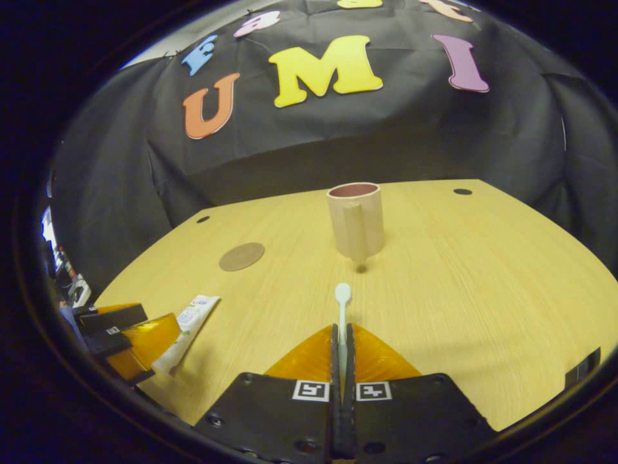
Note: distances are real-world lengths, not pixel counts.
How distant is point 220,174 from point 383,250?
0.693 meters

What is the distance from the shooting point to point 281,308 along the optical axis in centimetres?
22.8

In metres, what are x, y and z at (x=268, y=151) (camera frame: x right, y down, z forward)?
(-0.149, -0.306, 0.648)

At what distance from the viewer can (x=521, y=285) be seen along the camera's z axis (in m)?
0.138

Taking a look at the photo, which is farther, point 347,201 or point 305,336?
point 347,201

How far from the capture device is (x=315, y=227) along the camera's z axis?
41.0cm

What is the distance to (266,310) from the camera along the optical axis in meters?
0.229

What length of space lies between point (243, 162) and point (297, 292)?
613 millimetres

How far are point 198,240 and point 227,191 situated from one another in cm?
32.2

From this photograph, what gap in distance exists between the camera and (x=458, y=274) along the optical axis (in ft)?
0.657

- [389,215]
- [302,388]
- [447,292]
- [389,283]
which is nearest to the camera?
[302,388]

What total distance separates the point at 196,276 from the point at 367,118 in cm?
63.2

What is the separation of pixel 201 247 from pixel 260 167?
38.1 centimetres

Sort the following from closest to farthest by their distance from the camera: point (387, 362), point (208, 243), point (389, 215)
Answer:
point (387, 362), point (389, 215), point (208, 243)

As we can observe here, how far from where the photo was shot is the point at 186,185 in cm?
78.6

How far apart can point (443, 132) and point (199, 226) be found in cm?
86.0

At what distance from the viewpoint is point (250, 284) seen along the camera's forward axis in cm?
28.5

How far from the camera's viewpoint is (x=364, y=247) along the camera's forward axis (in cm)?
24.3

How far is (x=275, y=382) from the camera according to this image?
6.7 centimetres

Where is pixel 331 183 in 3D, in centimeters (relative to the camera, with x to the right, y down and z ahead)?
(7.0, -18.3, 66.5)

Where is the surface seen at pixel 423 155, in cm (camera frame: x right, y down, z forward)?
(34.4, -27.7, 53.1)

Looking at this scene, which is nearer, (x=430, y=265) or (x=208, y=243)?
(x=430, y=265)
